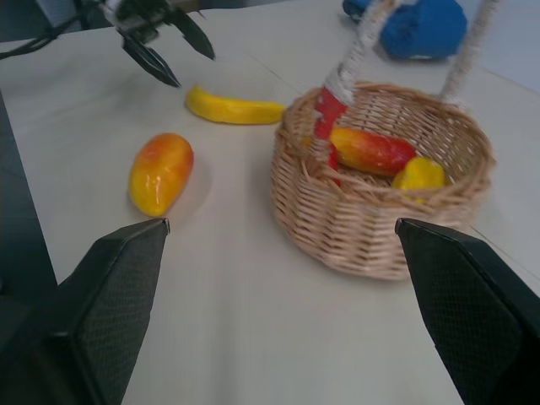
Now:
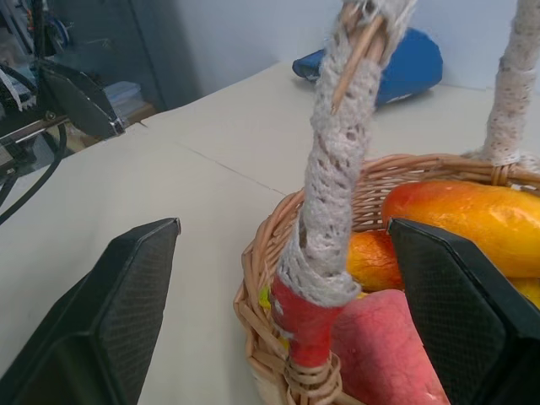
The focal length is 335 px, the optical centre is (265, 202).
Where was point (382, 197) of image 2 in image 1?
[372, 111]
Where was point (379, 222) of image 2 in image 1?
[365, 126]
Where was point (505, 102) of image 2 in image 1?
[458, 63]
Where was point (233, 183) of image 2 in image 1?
[270, 83]
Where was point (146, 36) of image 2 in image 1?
out of view
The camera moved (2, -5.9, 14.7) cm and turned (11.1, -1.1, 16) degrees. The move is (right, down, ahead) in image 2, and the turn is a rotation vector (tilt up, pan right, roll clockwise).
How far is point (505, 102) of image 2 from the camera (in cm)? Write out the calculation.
Match in image 1: (458, 63)
Lens distortion: small
Corrected for the turn = (458, 63) rotated by (-11.1, 1.1, -16) degrees = (418, 88)
Shift in x = 418 - 505 = -87 px
Pixels from centre = 418 - 265 = 153 px
Depth = (focal length * move right - pixels from centre * move ahead) / shift = (335 * 2 - 153 * 14.7) / (-87) = (670 - 2249.1) / (-87) = -1579.1 / (-87) = 18.2 cm
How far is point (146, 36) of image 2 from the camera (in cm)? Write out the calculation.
Match in image 1: out of view, so can't triangulate
Depth ≈ 87.3 cm
